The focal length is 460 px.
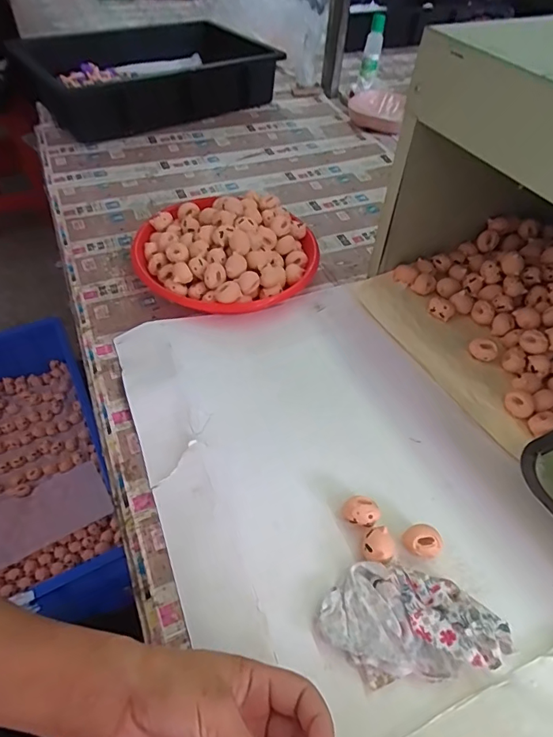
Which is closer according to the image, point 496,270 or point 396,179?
point 396,179

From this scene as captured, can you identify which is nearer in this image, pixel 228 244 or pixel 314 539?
pixel 314 539

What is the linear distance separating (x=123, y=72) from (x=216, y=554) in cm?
111.1

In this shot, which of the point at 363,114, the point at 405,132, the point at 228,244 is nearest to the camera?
the point at 405,132

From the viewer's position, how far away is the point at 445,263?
601mm

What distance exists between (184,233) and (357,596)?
1.528 feet

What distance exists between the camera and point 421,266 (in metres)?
0.595

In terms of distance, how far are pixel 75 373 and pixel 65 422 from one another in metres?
0.192

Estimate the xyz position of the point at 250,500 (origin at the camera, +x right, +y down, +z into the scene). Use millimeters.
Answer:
(-23, 116, 406)

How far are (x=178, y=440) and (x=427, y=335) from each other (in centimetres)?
31.0

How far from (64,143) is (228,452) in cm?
71.0

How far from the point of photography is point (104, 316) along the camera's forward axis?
550 mm

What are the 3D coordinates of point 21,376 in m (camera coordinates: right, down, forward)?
(-0.648, 0.021, 1.169)

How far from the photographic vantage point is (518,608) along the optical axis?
0.362m

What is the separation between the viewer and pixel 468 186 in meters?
0.571

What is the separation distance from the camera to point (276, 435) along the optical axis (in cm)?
45.5

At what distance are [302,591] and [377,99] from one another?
3.105 ft

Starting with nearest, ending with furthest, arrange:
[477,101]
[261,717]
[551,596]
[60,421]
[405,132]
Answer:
[261,717], [551,596], [477,101], [405,132], [60,421]

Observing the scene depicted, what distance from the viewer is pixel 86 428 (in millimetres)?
1061

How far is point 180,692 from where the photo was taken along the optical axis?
0.259 m

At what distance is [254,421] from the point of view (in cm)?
46.0

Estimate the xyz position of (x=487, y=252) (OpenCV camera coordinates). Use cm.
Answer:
(27.8, -15.3, 60.9)

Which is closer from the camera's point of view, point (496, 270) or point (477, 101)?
point (477, 101)
